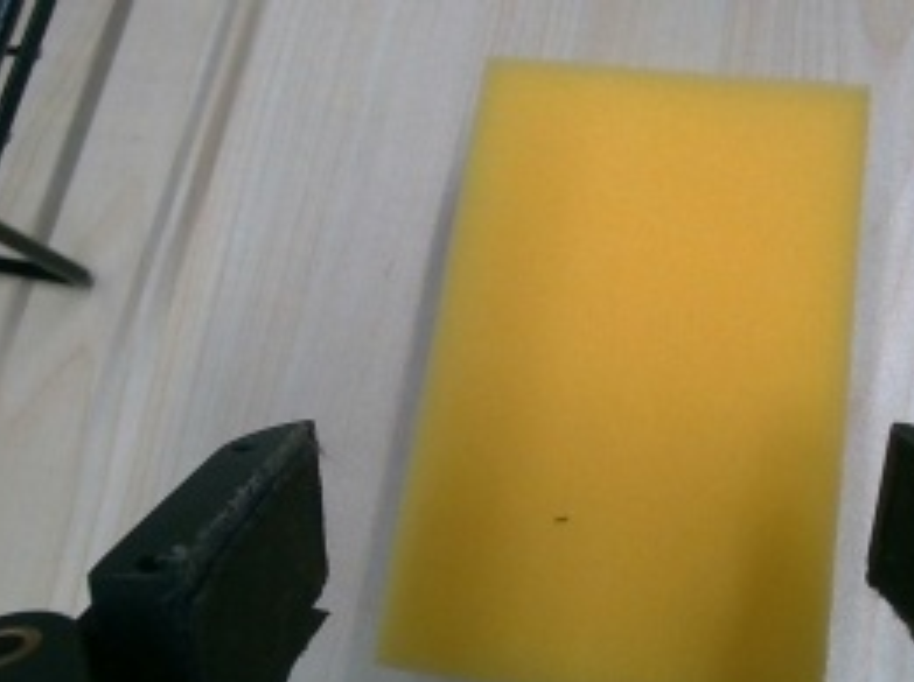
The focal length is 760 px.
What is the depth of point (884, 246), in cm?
16.2
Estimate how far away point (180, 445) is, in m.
0.165
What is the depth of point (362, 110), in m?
0.179
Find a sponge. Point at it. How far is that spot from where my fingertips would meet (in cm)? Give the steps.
Where the fingertips would meet: pixel (597, 470), depth: about 11.4 cm
Sponge: pixel (649, 389), depth: about 12.4 cm
Ahead = object depth - fingertip depth = 12.4 - 11.4 = 1.0 cm
Right of the fingertips: about 0.9 cm
Down from the fingertips: about -1.2 cm
Distance = sqrt(ahead^2 + right^2 + down^2) = sqrt(1.0^2 + 0.9^2 + (-1.2)^2) = 1.8 cm
